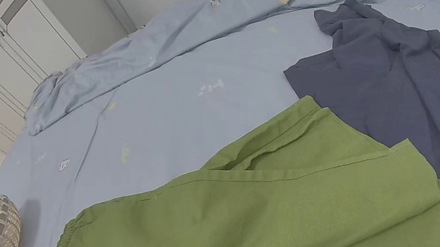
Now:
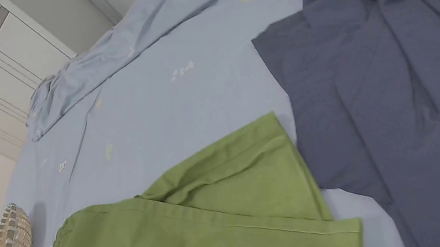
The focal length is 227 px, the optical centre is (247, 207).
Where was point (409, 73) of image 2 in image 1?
[428, 121]
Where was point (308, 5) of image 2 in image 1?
[337, 46]
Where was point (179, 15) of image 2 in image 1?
[206, 34]
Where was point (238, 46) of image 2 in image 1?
[267, 74]
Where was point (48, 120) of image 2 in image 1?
[50, 116]
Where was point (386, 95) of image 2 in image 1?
[411, 138]
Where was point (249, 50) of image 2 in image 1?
[280, 80]
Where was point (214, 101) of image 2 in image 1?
[246, 123]
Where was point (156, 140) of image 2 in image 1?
[181, 152]
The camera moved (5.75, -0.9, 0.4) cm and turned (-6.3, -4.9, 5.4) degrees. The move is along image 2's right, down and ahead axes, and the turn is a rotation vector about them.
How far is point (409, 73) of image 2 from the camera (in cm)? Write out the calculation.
Same point in image 1: (428, 121)
Lens distortion: too large to triangulate
Depth: about 18.4 cm
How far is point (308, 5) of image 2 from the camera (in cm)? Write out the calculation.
Same point in image 1: (337, 46)
Lens distortion: too large to triangulate
Depth: about 26.8 cm
